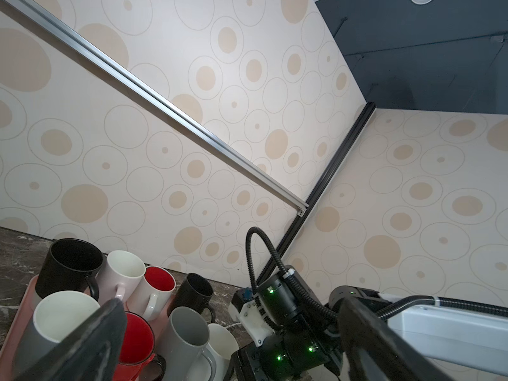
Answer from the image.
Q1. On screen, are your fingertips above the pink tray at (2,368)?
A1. Yes.

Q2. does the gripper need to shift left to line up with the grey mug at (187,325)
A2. yes

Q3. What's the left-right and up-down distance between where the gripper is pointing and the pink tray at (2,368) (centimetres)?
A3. Approximately 30.1cm to the left and 23.6cm down.

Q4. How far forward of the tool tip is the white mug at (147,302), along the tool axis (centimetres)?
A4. Approx. 24.7cm.

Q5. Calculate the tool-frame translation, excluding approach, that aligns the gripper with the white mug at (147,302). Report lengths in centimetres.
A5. To center the white mug at (147,302) on the tool axis, the gripper moves 17.9cm to the left and 32.3cm down.

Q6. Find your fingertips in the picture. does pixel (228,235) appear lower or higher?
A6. In the picture, pixel (228,235) appears higher than the fingertips.

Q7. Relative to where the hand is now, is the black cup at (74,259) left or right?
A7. The black cup at (74,259)? left.

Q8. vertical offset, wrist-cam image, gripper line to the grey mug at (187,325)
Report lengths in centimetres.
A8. That's 31.9cm down, gripper frame.

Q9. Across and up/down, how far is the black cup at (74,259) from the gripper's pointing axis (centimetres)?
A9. The gripper should go 30.0cm to the left and 21.1cm down.

